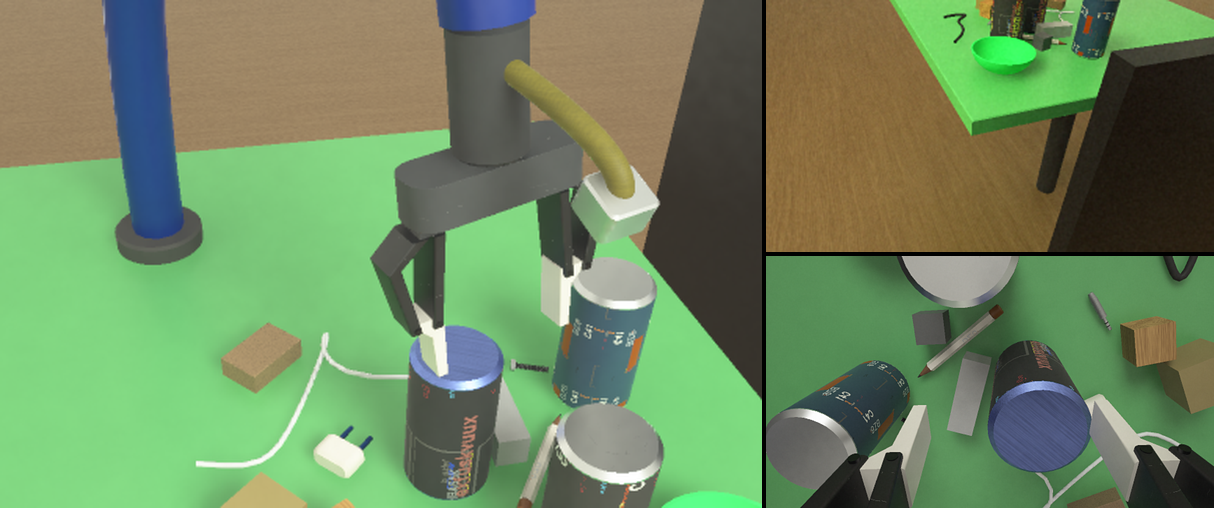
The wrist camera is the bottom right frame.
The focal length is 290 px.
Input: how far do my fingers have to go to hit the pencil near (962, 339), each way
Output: left: 35 mm, up: 1 mm and forward: 134 mm
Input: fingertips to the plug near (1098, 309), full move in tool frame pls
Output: right: 89 mm, up: 30 mm and forward: 131 mm
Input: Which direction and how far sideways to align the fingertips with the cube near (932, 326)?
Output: left: 61 mm
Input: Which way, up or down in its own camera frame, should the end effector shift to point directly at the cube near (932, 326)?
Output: up
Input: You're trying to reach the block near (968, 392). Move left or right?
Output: left
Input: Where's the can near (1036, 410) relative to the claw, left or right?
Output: right
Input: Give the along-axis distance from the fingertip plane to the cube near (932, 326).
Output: 120 mm
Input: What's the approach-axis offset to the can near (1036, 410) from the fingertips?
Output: 16 mm
